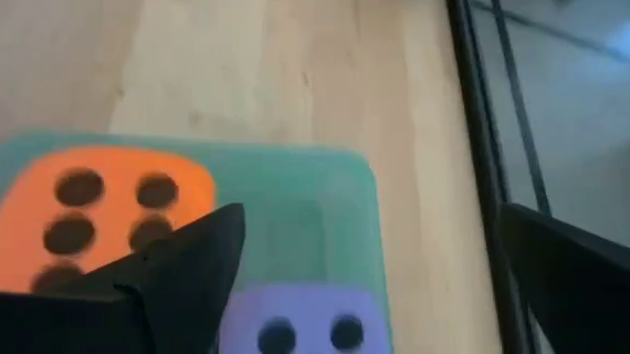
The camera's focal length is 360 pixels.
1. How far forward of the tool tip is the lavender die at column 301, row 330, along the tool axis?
~1.5 cm
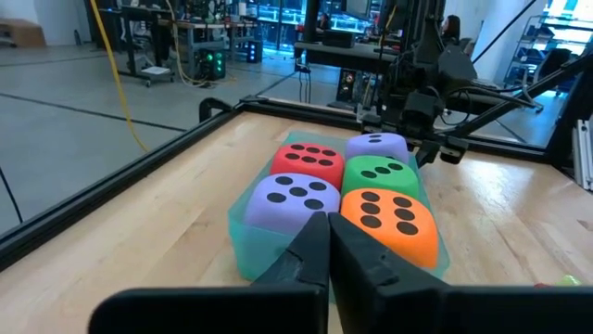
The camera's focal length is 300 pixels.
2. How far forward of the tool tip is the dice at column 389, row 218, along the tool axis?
~12.8 cm
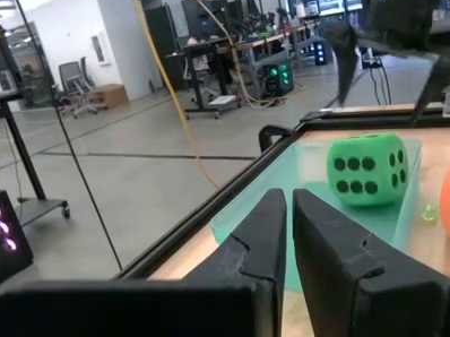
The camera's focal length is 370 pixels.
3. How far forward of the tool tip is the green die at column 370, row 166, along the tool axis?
~31.3 cm
